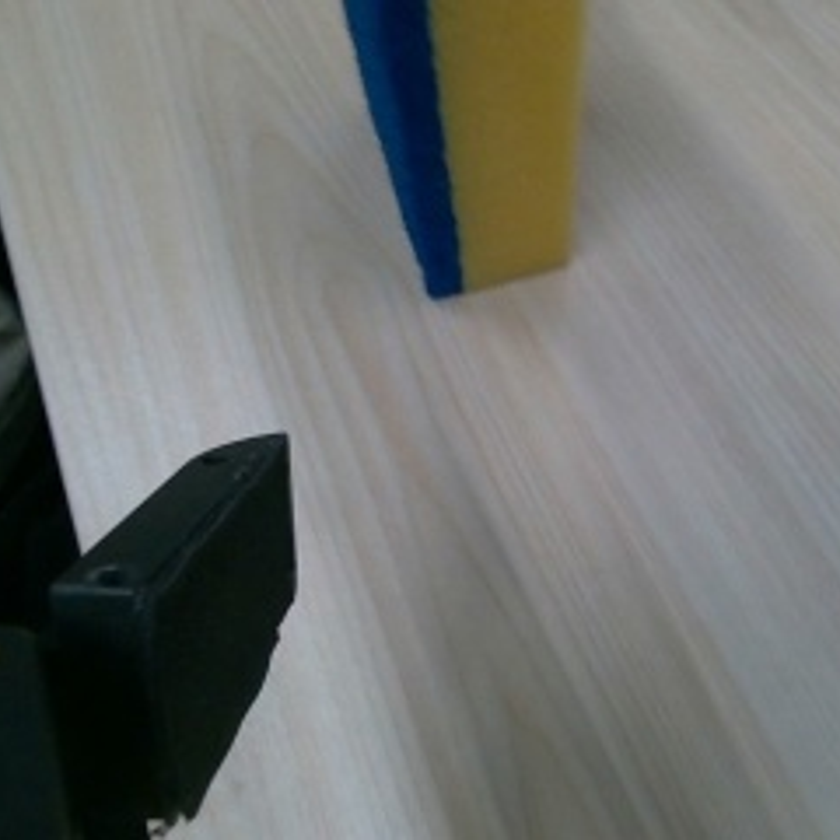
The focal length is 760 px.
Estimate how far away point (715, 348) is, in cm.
16.7
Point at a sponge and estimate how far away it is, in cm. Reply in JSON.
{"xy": [470, 61], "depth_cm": 12.5}
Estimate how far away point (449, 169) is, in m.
0.144
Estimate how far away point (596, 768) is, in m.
0.137
